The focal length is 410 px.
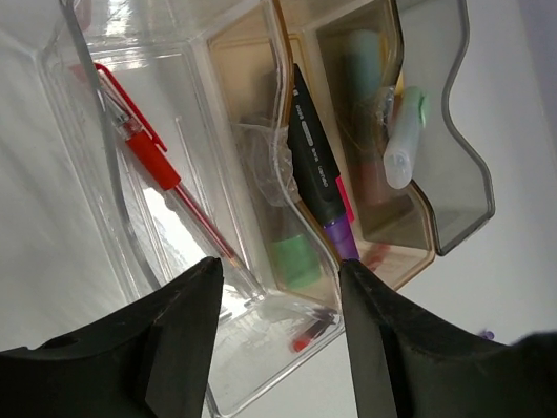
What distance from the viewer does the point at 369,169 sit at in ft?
0.890

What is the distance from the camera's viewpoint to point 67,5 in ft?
0.446

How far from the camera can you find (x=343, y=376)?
0.290 m

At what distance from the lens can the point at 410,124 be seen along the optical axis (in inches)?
9.73

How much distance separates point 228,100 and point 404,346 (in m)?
0.185

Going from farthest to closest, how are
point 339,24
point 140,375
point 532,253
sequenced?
point 532,253
point 339,24
point 140,375

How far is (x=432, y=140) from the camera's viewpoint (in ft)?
1.003

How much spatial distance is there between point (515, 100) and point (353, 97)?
0.971 feet

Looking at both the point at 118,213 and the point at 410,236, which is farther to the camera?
the point at 410,236

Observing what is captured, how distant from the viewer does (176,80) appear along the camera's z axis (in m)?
0.213

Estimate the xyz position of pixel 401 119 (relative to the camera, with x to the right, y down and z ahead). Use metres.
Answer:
(0.076, -0.055, 0.250)

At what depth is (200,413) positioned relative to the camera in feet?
0.382

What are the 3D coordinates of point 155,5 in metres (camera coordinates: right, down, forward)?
(-0.047, -0.078, 0.161)

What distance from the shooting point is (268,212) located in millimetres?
232

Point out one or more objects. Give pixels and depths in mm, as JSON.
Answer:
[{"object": "stubby green highlighter", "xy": [295, 257], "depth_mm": 234}, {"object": "boxed red pen", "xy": [151, 158], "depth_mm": 198}, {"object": "pale highlighter", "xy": [404, 141], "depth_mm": 226}, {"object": "black marker", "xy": [314, 163], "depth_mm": 232}]

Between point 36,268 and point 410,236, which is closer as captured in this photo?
point 36,268

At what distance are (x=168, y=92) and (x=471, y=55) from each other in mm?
319

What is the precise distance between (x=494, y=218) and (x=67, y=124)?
408 millimetres
